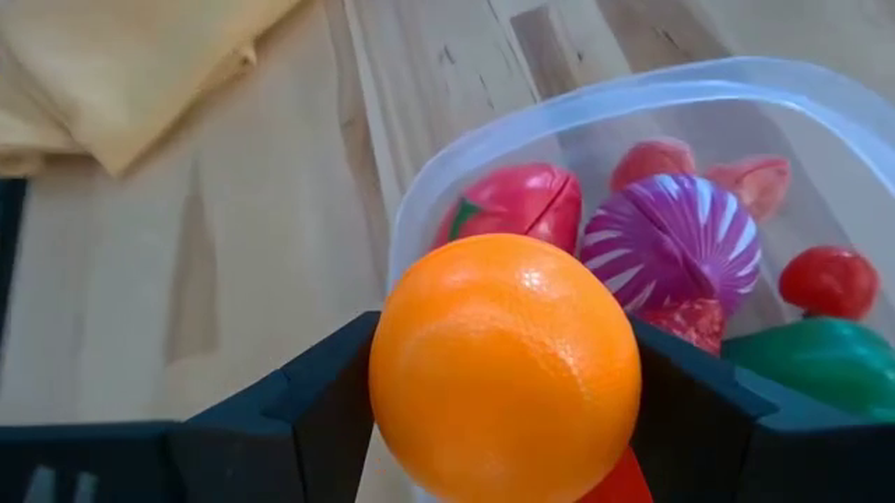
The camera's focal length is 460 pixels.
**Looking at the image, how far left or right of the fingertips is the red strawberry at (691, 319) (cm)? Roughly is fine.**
Right: 6 cm

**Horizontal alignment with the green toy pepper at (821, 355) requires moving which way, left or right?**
Right

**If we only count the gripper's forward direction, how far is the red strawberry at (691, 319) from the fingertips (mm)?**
Approx. 19 mm

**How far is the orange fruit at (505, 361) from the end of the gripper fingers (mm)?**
Approx. 35 mm

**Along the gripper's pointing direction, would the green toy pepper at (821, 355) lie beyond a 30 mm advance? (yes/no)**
No

